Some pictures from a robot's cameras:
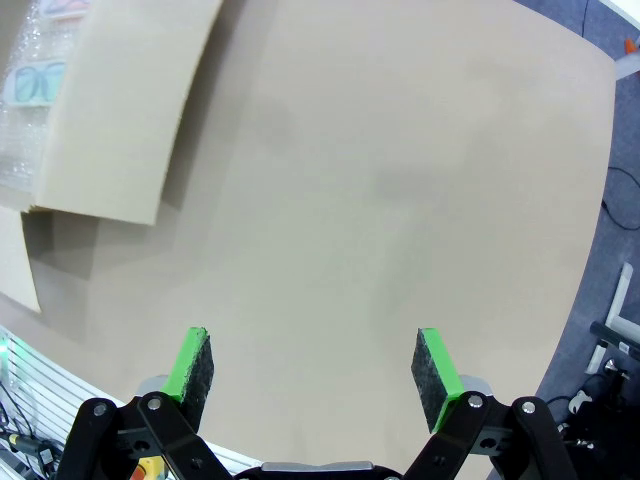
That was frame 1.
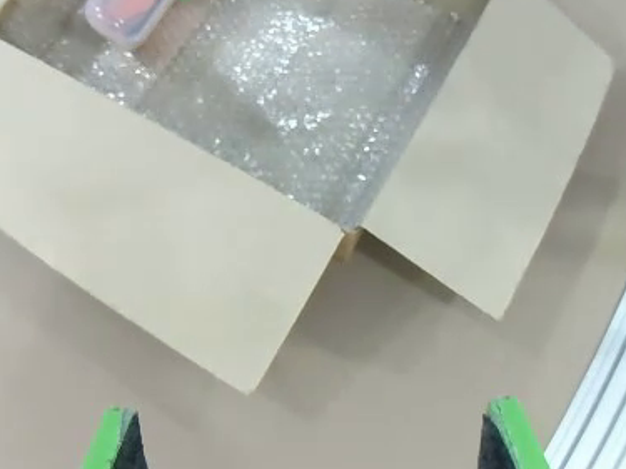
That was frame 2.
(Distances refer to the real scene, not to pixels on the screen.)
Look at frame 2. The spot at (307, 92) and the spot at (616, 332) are 42.5 centimeters apart.
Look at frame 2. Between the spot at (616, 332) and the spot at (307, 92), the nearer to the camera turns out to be the spot at (307, 92).
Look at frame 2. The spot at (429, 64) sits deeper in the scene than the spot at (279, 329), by 12.7 centimeters.
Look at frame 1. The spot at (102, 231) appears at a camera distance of 36.3 centimeters.
